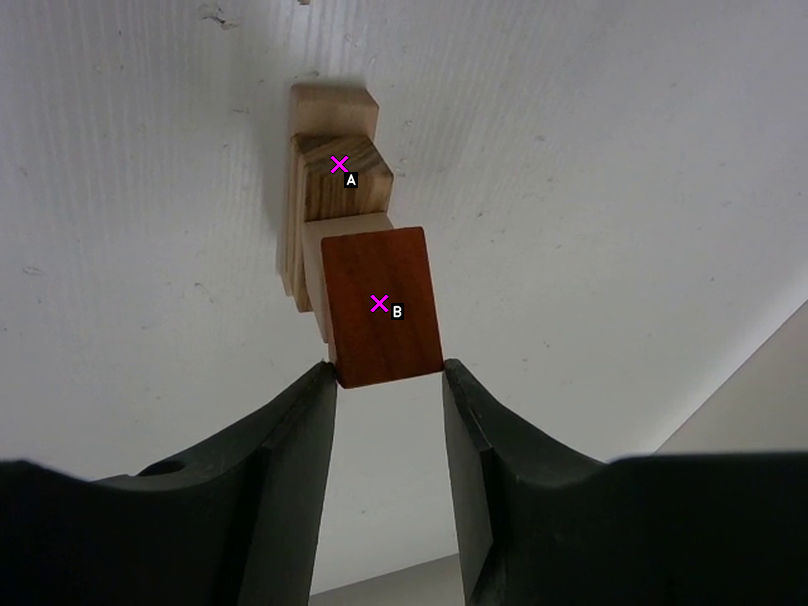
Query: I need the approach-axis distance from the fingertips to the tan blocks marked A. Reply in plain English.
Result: The forward distance from the fingertips along the gripper's pointing direction to the tan blocks marked A is 61 millimetres.
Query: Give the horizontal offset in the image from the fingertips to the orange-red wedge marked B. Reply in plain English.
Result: The TCP must translate sideways to align with the orange-red wedge marked B, by 2 millimetres to the left.
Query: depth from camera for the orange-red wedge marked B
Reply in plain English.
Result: The orange-red wedge marked B appears at a camera distance of 137 millimetres.
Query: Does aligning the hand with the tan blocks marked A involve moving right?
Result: no
